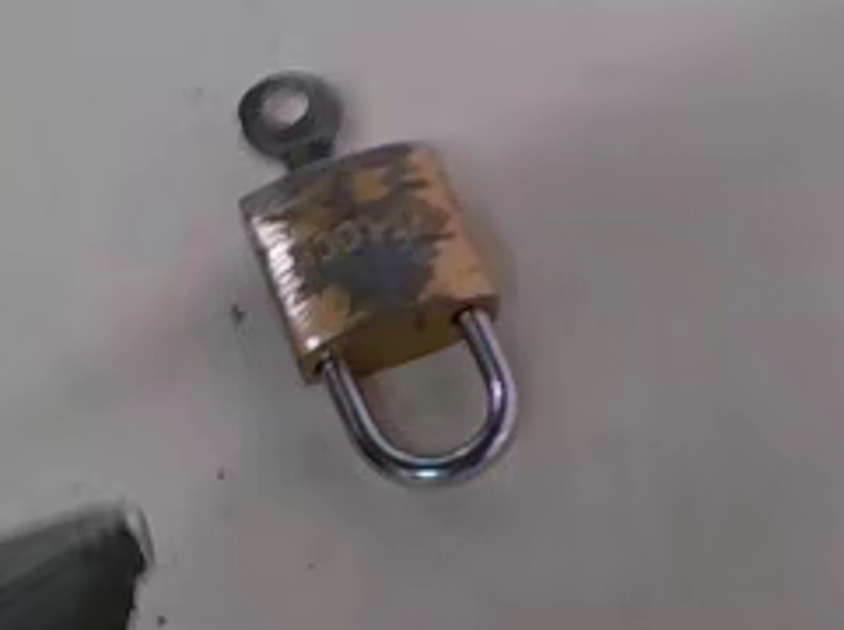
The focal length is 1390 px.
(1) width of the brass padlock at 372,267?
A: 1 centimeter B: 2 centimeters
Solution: B
